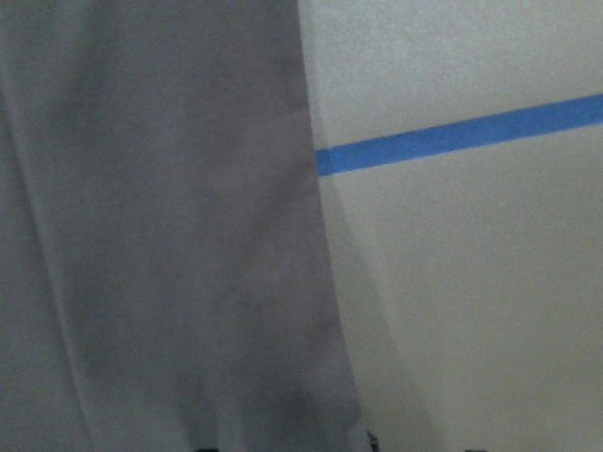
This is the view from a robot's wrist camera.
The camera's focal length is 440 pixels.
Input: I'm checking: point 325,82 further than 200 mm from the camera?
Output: no
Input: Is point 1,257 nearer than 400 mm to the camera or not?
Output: yes
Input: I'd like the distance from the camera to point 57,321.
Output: 171 mm
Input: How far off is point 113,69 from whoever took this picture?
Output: 166 mm
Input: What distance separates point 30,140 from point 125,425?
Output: 117 mm
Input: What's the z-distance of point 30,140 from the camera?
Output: 172 mm
